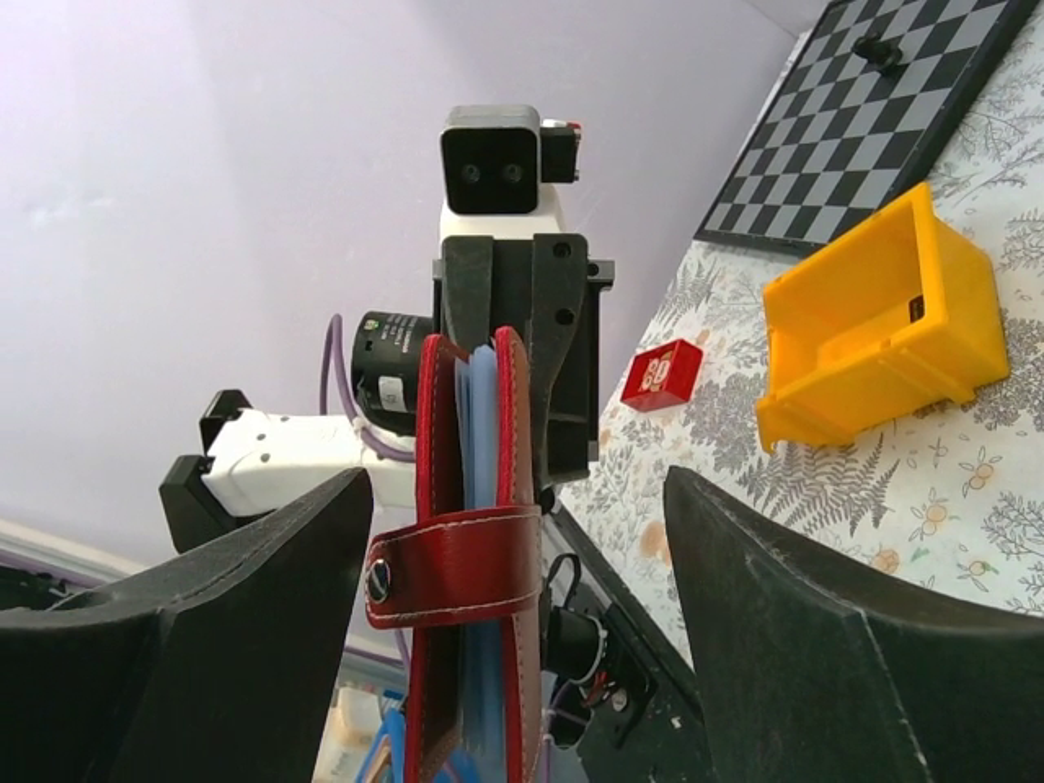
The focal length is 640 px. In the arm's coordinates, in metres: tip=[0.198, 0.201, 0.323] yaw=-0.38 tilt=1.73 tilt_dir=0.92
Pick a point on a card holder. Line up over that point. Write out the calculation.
Card holder: pixel (459, 570)
Where the gripper would land: (519, 484)
Gap right in the image ≈ -0.007 m
Gap up in the image ≈ -0.025 m
Image right, in the arm's axes = (cos(yaw), sin(yaw)) = (cos(-0.38), sin(-0.38)) = (0.929, -0.371)
Image up, in the arm's axes = (-sin(yaw), cos(yaw)) = (0.371, 0.929)
Move = gap right × image right + gap up × image up = -0.007 × (0.929, -0.371) + (-0.025) × (0.371, 0.929) = (-0.016, -0.021) m
New position = tip + move = (0.198, 0.201) + (-0.016, -0.021) = (0.182, 0.180) m
Distance to move = √((-0.016)² + (-0.021)²) = 0.026 m
Lined up already (within 0.02 m)? 0.026 ≥ 0.02, so no
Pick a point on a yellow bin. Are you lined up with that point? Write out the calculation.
Yellow bin: pixel (930, 341)
Where the gripper would land: (519, 484)
Gap right in the image ≈ 0.064 m
Gap up in the image ≈ 0.210 m
Image right, in the arm's axes = (cos(yaw), sin(yaw)) = (cos(-0.38), sin(-0.38)) = (0.929, -0.371)
Image up, in the arm's axes = (-sin(yaw), cos(yaw)) = (0.371, 0.929)
Move = gap right × image right + gap up × image up = 0.064 × (0.929, -0.371) + 0.210 × (0.371, 0.929) = (0.137, 0.171) m
New position = tip + move = (0.198, 0.201) + (0.137, 0.171) = (0.335, 0.372) m
Distance to move = √(0.137² + 0.171²) = 0.219 m
Lined up (within 0.02 m)? 0.219 ≥ 0.02, so no
